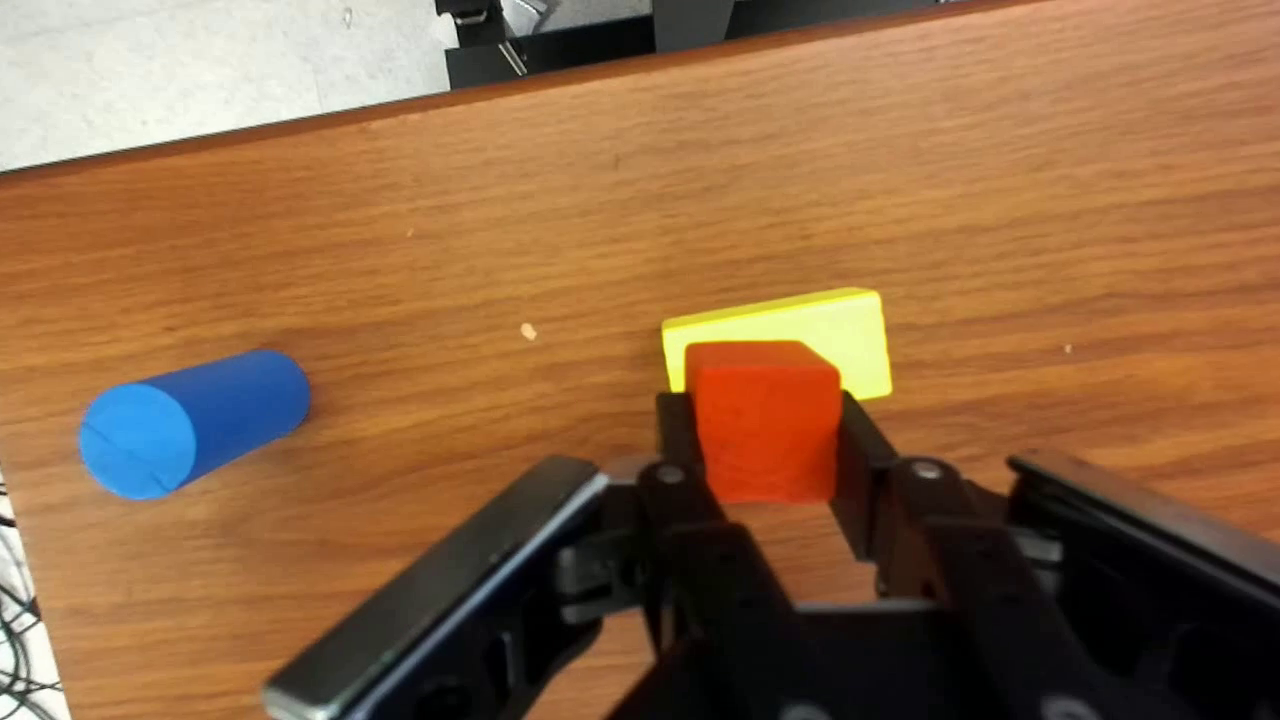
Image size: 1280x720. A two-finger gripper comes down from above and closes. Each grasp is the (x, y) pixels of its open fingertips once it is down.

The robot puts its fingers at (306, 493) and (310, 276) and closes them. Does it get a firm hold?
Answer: No

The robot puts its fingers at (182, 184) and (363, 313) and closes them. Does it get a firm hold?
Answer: No

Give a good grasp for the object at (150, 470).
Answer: [[173, 329], [249, 497]]

